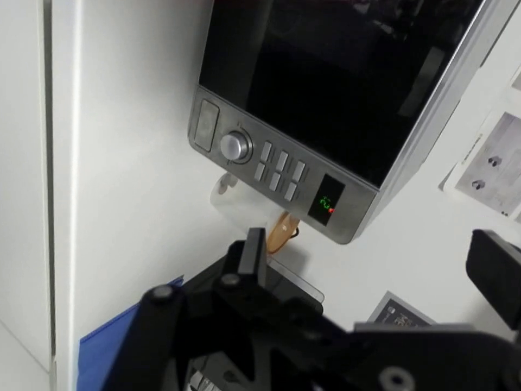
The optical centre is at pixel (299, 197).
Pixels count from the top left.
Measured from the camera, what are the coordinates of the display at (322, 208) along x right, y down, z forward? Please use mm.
(23, 10, 388)

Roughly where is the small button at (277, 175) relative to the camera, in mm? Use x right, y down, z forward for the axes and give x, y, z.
(-23, -22, 405)

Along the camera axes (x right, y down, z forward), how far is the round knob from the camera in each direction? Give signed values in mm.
(-68, -58, 412)

